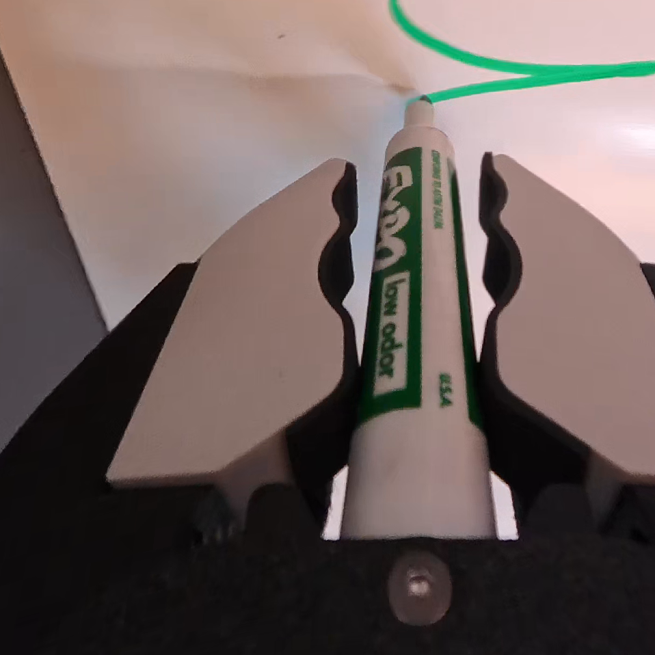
**Of pixel (580, 96) and pixel (262, 282), which has the smaller depth?**
pixel (262, 282)

**Where along the depth axis is pixel (308, 439), counting from the camera? Round it.**
7 centimetres

**distance from camera to pixel (217, 315)? Round it.**
9 centimetres

**camera to pixel (543, 332) distance pls
Round it.**
8 centimetres

**Checking: how far is pixel (311, 298) from my camera right now? Round it.**
9 centimetres

**Depth reading at pixel (368, 346)? Round it.**
8 centimetres

**how far between pixel (308, 439) and pixel (262, 282)
Round it.**
3 centimetres

**How far does pixel (311, 298) sit from pixel (580, 96)? Round it.**
11 centimetres

